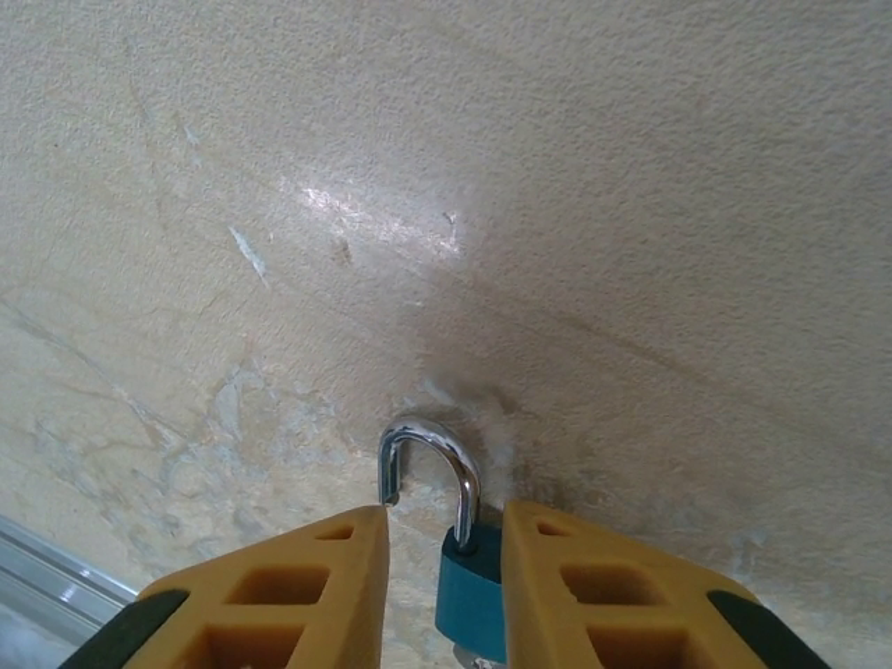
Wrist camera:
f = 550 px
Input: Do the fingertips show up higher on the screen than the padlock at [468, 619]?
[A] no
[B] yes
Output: [B] yes
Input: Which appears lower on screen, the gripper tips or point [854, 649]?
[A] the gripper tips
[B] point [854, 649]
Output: [B] point [854, 649]
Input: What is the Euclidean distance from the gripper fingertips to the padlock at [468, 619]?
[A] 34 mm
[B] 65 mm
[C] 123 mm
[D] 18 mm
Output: [D] 18 mm
